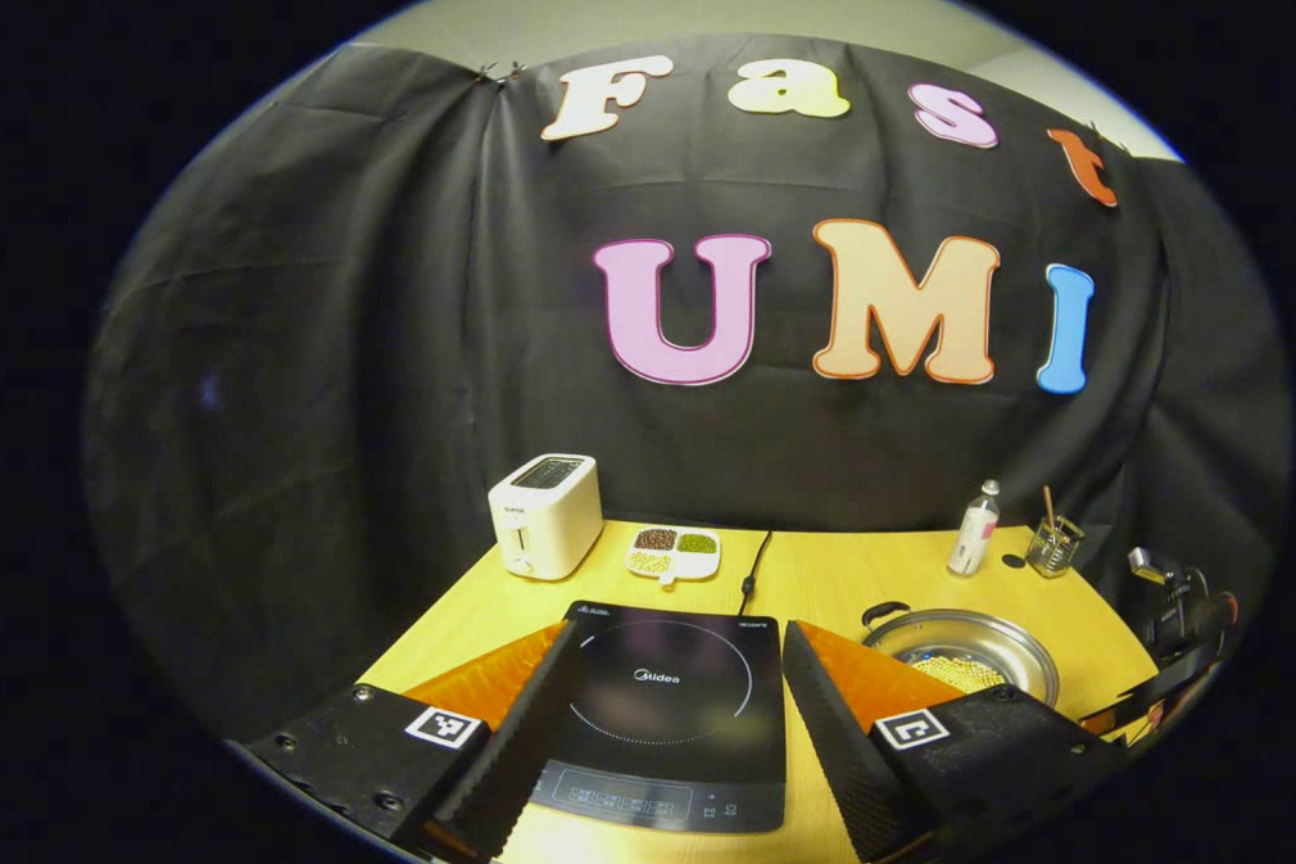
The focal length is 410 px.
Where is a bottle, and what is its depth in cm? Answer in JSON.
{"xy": [983, 509], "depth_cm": 52.3}
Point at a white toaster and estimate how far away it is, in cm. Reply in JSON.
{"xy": [544, 500], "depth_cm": 56.2}
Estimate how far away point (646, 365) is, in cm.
72.4
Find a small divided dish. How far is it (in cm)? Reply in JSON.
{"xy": [669, 553], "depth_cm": 67.5}
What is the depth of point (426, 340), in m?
0.686
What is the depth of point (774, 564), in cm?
66.0
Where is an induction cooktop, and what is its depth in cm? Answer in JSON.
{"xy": [669, 756], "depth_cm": 26.2}
